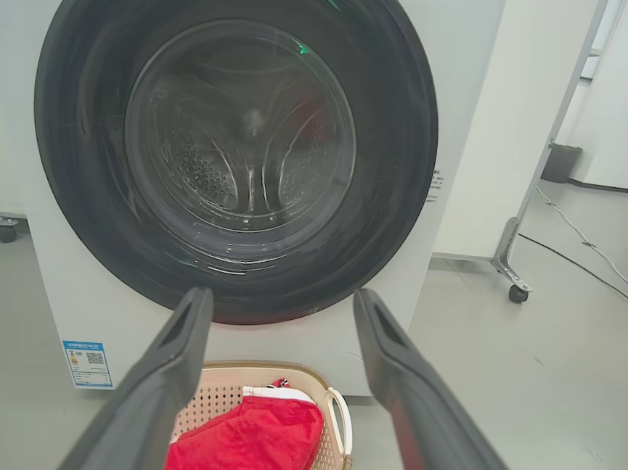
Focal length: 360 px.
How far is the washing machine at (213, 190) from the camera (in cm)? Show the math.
Real size ≈ 55.8 cm
Endpoints: (24, 190), (449, 190)
Apparent size = 449 − 24 = 425 px
Distance from the camera = focal length × real size ÷ apparent size = 360 × 55.8 ÷ 425 = 47.3 cm
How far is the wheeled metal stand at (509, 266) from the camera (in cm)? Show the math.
Real size ≈ 24.0 cm
Endpoints: (503, 230), (515, 302)
Apparent size = √((515 − 503)² + (302 − 230)²) = 73 px
Distance from the camera = focal length × real size ÷ apparent size = 360 × 24.0 ÷ 73 = 118.4 cm
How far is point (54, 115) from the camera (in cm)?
39.0
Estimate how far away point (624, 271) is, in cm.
143.3
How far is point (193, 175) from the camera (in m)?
0.498
